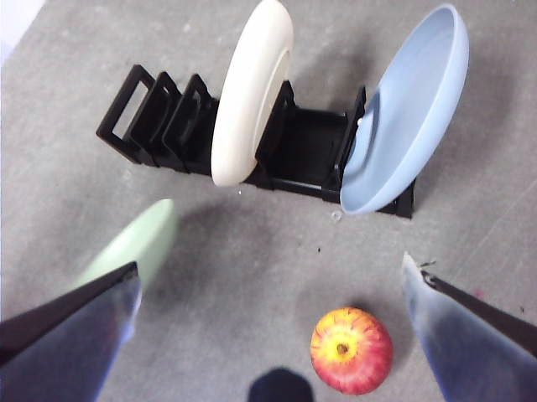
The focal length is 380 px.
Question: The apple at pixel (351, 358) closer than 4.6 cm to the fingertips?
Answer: Nope

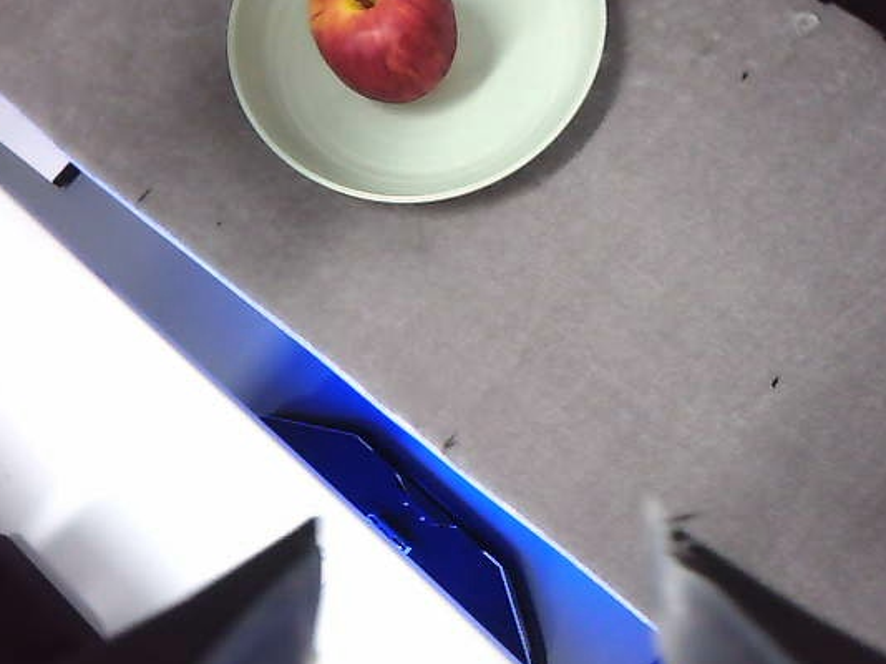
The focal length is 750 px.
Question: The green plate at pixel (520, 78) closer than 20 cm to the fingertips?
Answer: Nope

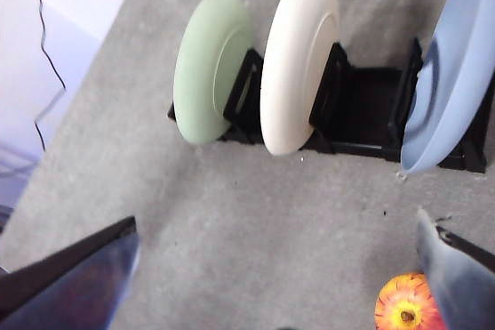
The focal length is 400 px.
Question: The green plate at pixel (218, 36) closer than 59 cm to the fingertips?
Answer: Yep

